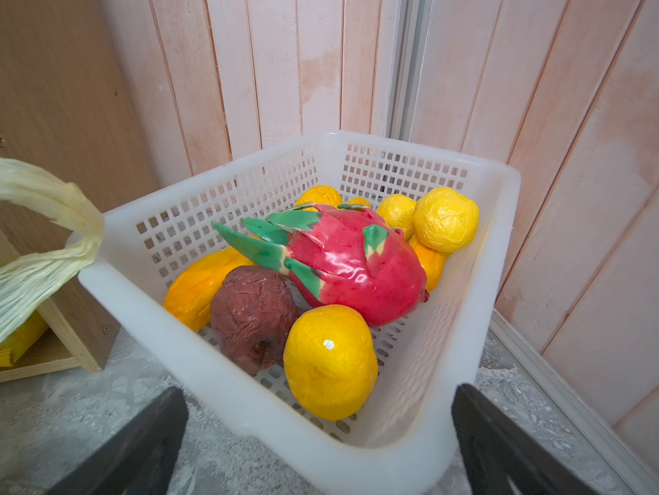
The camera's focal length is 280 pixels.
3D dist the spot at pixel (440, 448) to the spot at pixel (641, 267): 23.7 centimetres.
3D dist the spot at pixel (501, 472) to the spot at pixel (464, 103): 38.2 centimetres.
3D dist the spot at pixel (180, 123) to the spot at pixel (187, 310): 30.9 centimetres.
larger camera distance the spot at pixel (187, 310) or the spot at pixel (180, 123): The spot at pixel (180, 123).
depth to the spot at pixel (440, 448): 10.0 centimetres.
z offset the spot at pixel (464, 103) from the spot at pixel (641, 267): 13.7 centimetres.
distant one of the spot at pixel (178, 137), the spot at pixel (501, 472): The spot at pixel (178, 137).
